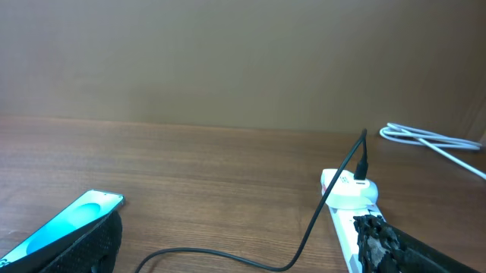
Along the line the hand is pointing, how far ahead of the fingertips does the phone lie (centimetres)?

That'd be 21.4 cm.

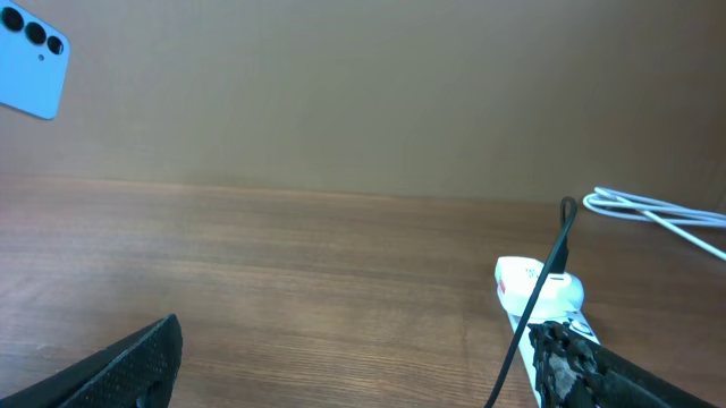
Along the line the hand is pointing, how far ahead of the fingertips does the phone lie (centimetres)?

That'd be 20.5 cm.

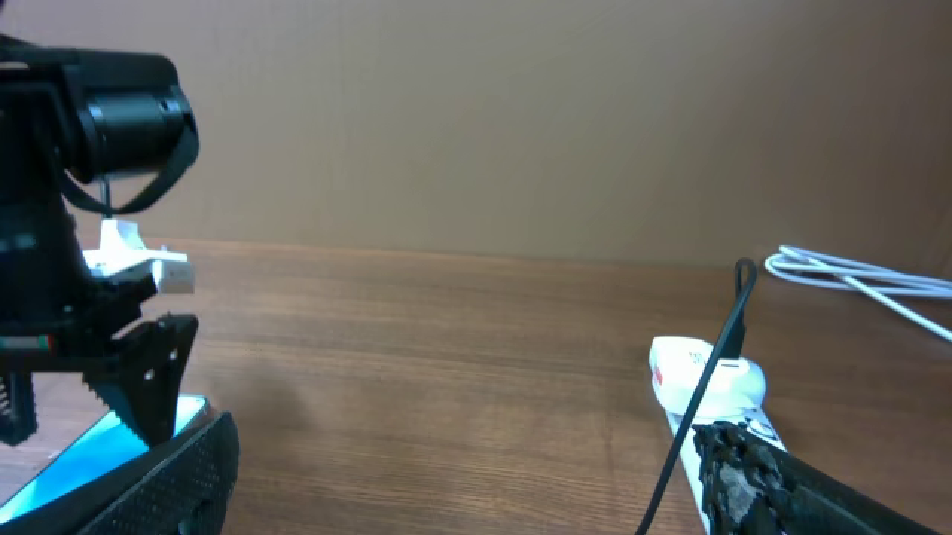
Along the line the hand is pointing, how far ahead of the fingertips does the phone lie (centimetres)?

That'd be 17.2 cm.

